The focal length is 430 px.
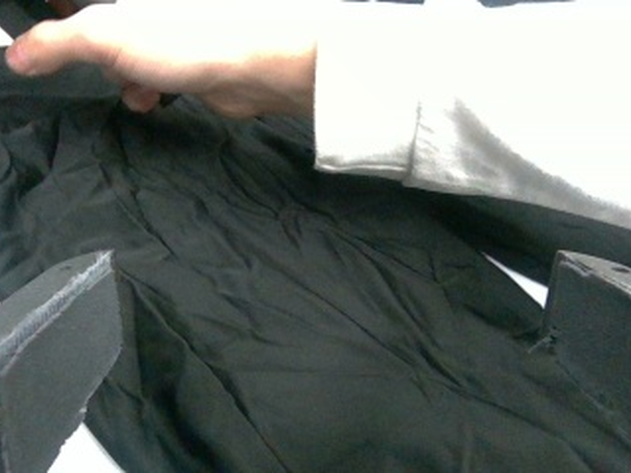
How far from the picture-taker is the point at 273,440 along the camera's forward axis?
0.461 feet

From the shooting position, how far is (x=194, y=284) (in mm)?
183

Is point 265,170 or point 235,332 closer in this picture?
point 235,332

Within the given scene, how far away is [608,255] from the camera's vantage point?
268 millimetres

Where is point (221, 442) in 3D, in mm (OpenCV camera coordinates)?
(-29, 65, 132)

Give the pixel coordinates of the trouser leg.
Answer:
[320,326]

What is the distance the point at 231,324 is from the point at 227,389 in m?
0.029

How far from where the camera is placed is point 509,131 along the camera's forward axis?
0.180 meters

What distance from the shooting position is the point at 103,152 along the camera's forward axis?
0.233 metres

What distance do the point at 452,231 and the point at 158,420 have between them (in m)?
0.181

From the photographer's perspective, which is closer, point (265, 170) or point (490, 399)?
point (490, 399)

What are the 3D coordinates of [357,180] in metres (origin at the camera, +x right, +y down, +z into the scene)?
(0.025, -0.034, 0.261)

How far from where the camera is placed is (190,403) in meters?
0.139

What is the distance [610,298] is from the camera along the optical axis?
7.6 centimetres

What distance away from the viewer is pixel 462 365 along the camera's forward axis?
180mm

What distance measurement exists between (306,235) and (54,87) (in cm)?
20.0

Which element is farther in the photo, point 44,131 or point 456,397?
point 44,131

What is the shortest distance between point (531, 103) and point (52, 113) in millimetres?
257
